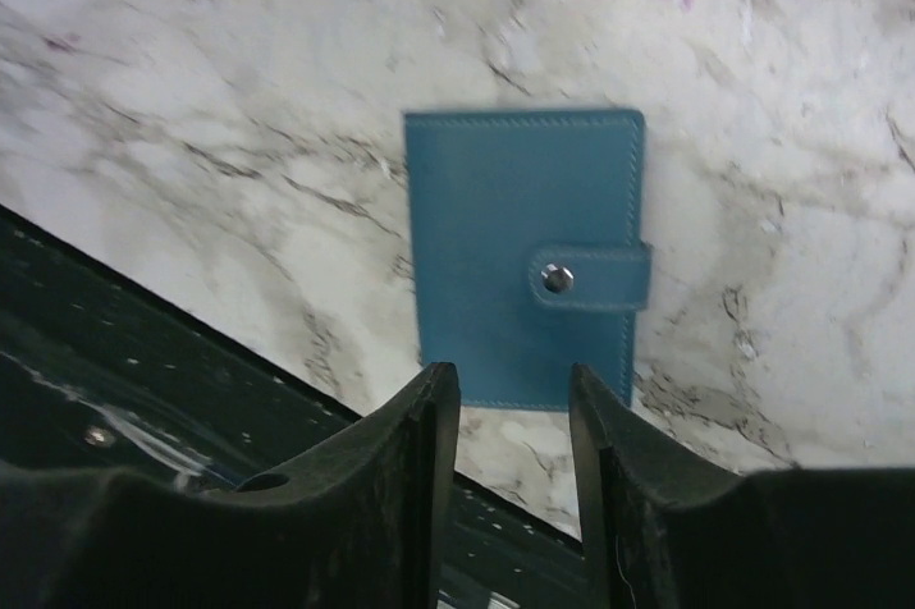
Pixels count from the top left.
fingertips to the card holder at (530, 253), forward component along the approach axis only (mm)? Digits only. 56
